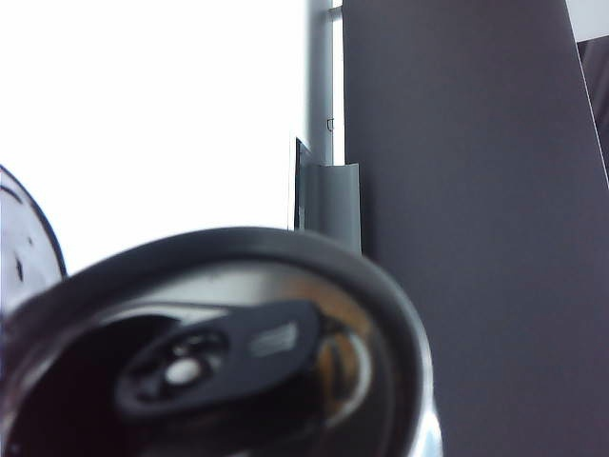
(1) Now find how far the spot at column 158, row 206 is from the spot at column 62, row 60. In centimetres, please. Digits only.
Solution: 9.9
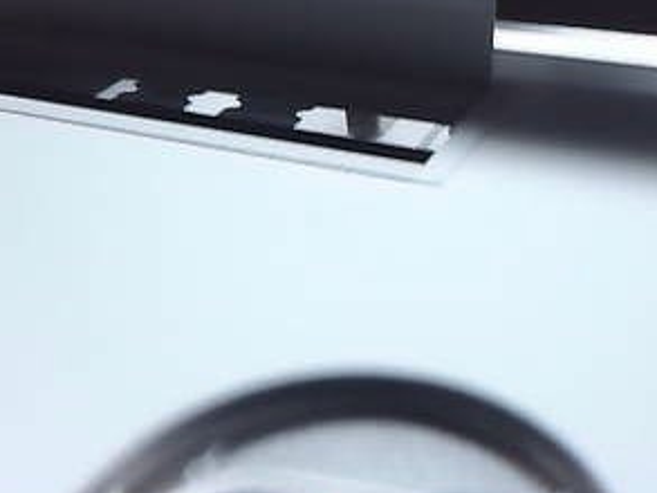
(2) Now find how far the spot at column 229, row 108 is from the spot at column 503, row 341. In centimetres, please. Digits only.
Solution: 23.2
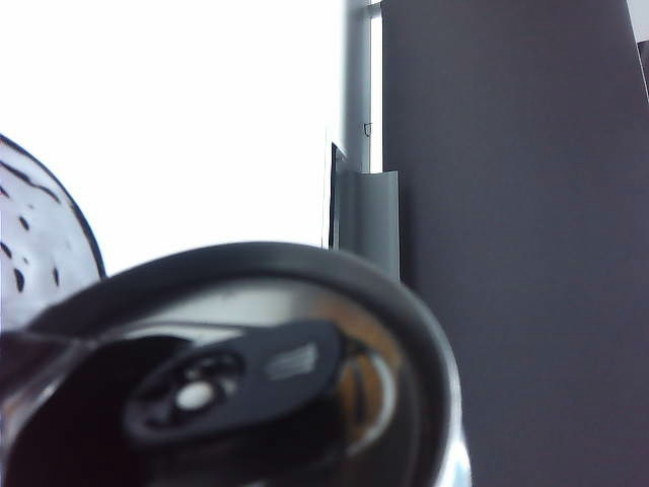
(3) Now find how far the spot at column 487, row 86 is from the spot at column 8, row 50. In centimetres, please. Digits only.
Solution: 53.9
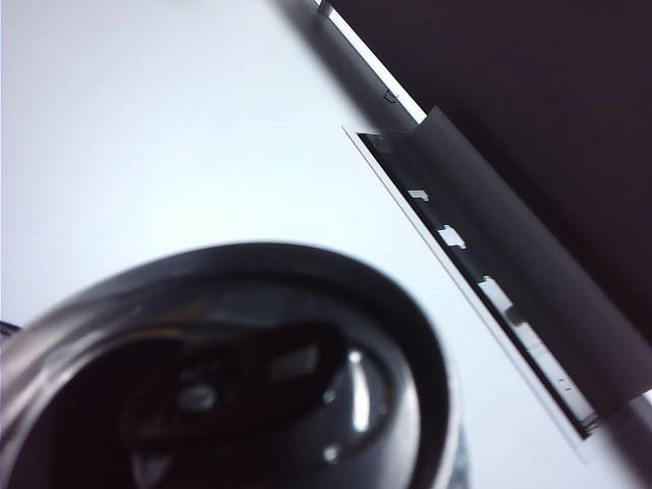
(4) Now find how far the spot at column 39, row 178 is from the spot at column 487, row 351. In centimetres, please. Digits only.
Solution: 34.8
